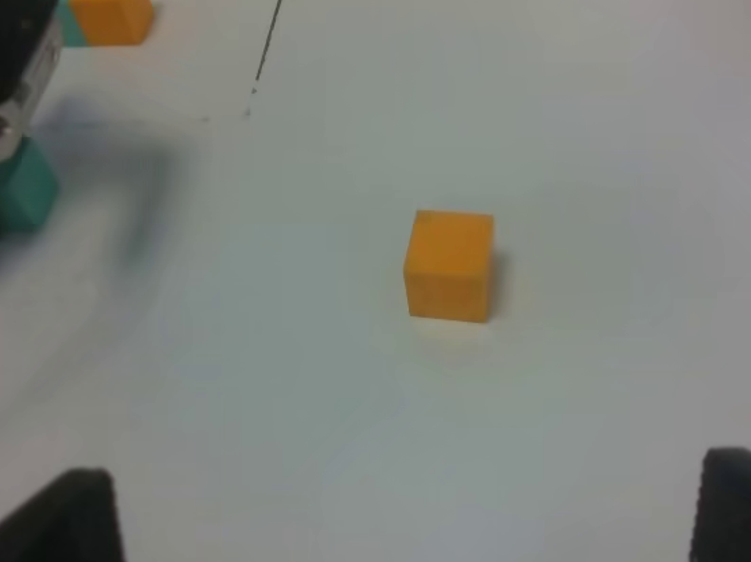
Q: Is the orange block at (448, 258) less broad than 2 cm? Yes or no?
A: No
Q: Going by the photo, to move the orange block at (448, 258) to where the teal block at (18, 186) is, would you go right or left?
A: Left
